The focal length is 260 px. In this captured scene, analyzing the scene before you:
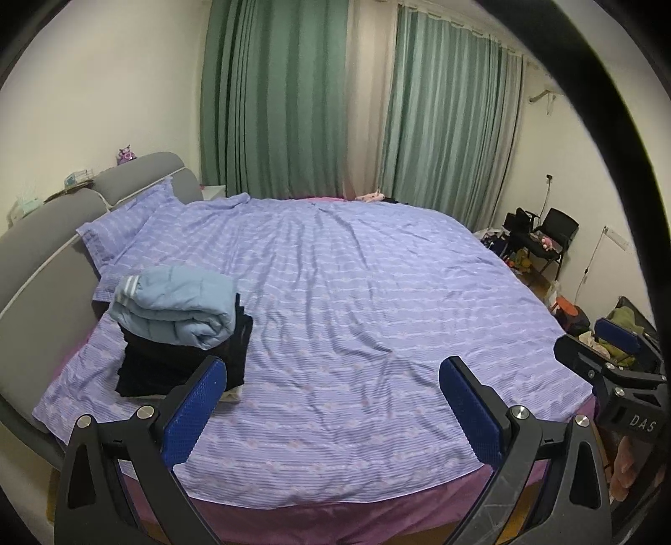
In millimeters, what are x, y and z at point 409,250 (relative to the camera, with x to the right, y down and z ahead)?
(353, -160, 1148)

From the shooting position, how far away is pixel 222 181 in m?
2.246

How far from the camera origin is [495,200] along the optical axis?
252.2cm

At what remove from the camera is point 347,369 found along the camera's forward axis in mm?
619

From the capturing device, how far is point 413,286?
0.910 metres

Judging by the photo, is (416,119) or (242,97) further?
(416,119)

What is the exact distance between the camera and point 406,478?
0.400m

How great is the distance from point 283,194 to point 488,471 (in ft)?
8.454

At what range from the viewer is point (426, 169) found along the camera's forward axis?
2.303 meters

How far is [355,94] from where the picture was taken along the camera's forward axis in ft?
6.159

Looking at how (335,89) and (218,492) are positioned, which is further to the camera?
(335,89)

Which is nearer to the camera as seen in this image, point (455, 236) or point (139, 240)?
point (139, 240)

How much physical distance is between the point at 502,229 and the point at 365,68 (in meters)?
2.233

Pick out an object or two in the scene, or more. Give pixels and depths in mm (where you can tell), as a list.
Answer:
- headboard (38, 247)
- folded light-blue pants (176, 304): 404 mm
- bed (378, 294): 855 mm

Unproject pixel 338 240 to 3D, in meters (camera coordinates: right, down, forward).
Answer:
(0.027, -0.196, 1.140)

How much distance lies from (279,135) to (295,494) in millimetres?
2513

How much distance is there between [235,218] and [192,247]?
0.444m

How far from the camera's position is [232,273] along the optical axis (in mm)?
882
